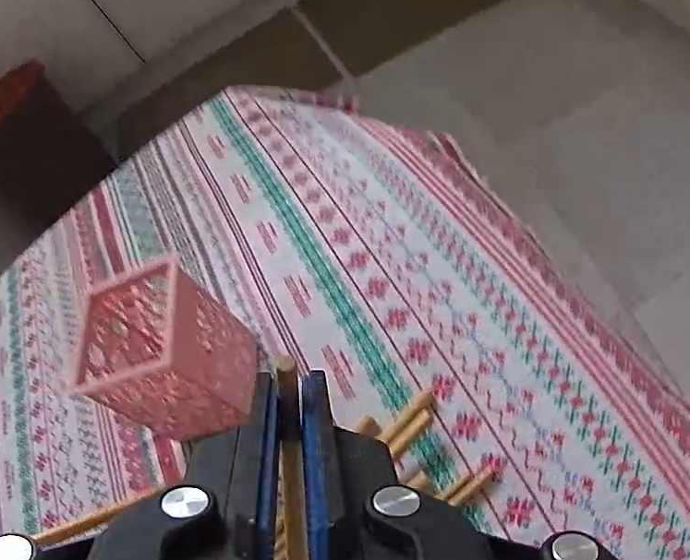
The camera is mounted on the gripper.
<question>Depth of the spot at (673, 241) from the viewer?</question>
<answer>56.3 cm</answer>
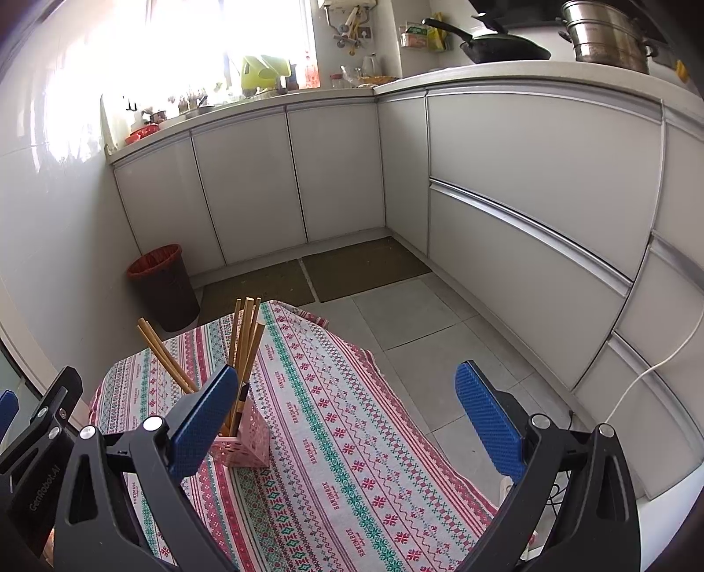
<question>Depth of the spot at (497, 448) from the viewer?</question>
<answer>6.8 cm</answer>
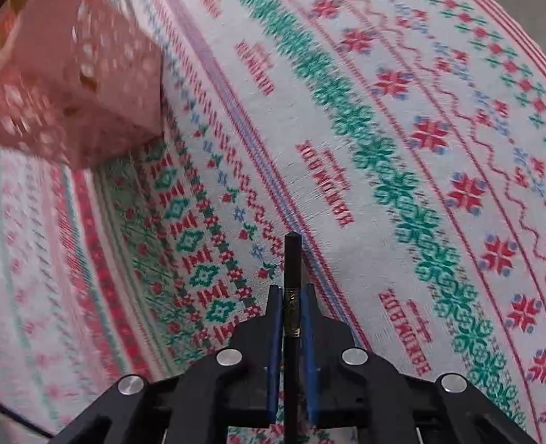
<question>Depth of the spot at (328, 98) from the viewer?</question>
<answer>13.2 cm</answer>
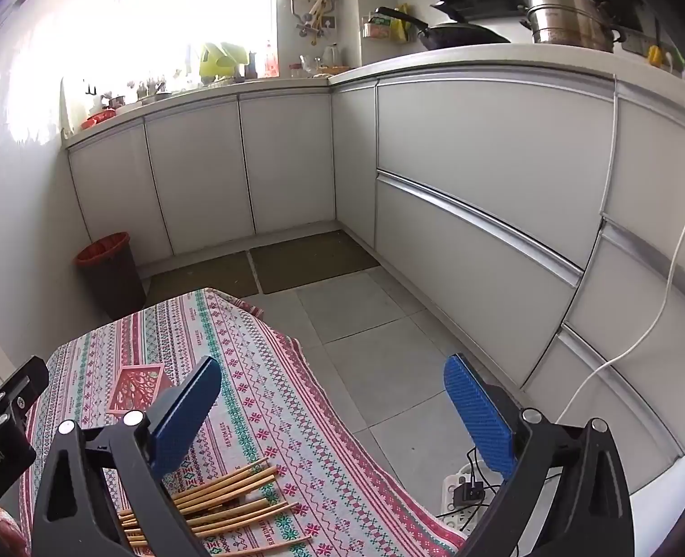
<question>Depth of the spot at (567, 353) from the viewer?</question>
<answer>38.4 cm</answer>
